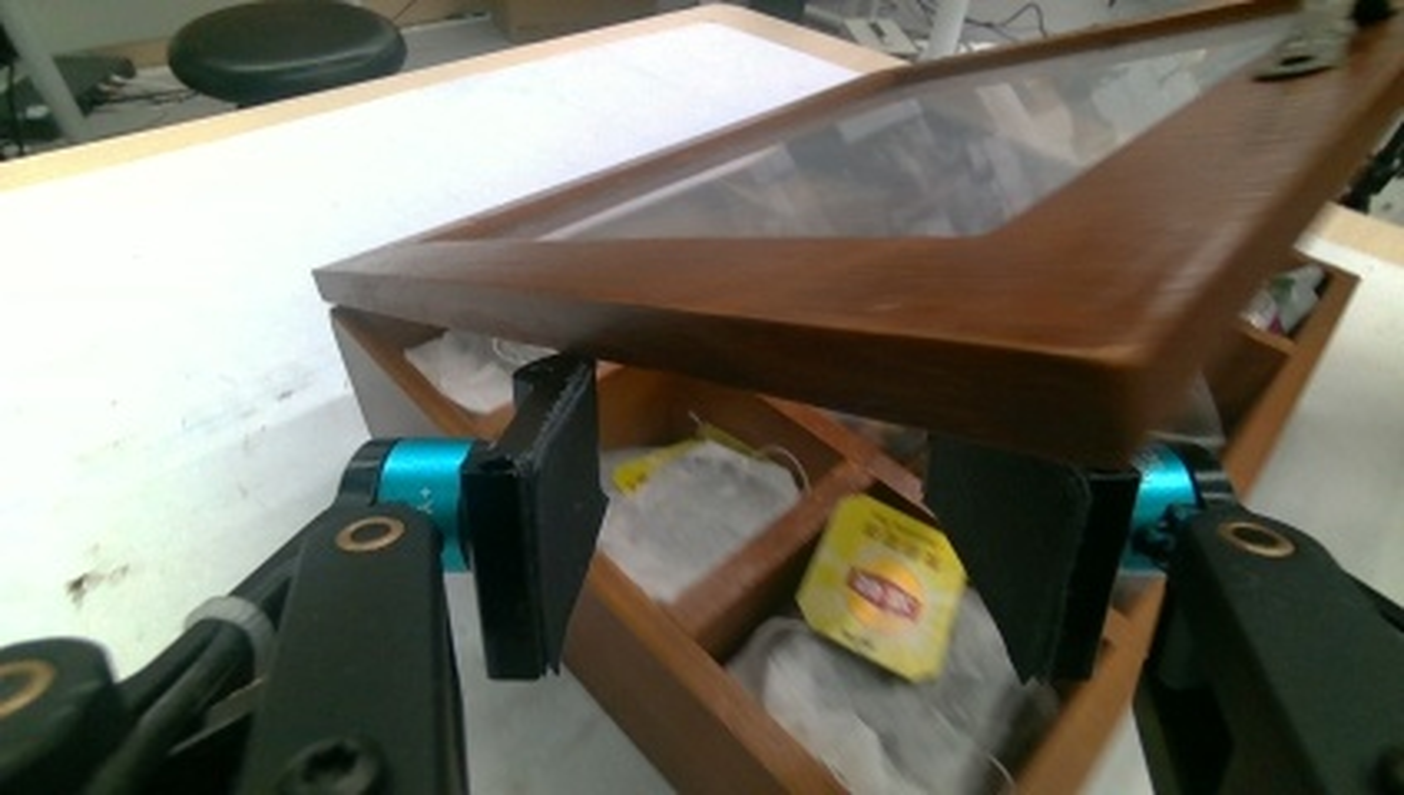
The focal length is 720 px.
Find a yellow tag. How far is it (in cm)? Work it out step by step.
Pixel: (885, 578)
Endpoints: (814, 553), (952, 617)
Apparent size = √((952 - 814)² + (617 - 553)²) = 152 px
Real size ≈ 2.8 cm
Distance = focal length × real size / apparent size = 720 × 2.8 / 152 = 13.3 cm
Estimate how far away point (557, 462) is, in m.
0.081
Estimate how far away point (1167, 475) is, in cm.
7.7
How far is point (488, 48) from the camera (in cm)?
225.1
